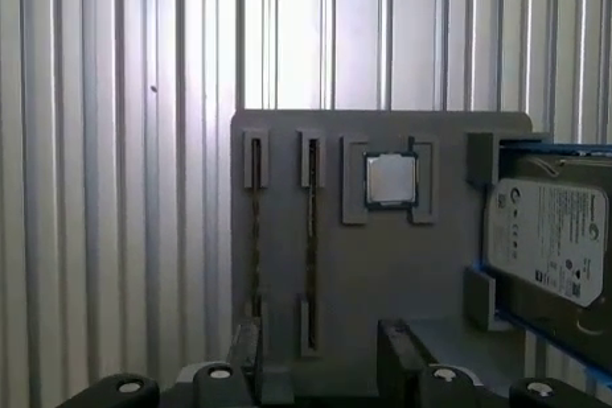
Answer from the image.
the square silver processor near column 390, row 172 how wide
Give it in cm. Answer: ~3.2cm
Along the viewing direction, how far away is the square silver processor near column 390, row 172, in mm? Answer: ~340mm
